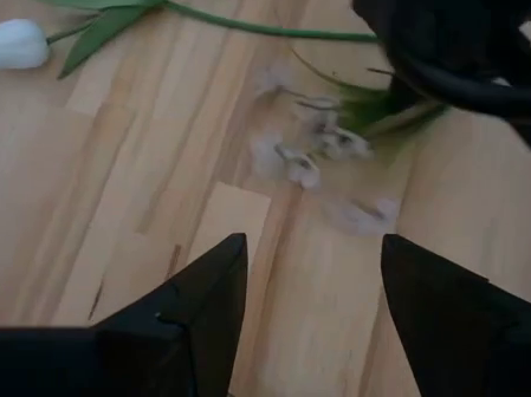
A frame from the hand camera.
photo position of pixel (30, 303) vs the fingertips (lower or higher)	lower
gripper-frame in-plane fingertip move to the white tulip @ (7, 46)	left 19 centimeters and up 6 centimeters
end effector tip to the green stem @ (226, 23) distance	24 centimeters
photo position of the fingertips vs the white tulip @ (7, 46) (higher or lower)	lower
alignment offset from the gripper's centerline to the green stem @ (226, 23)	left 6 centimeters and up 7 centimeters
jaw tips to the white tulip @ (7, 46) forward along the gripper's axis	17 centimeters
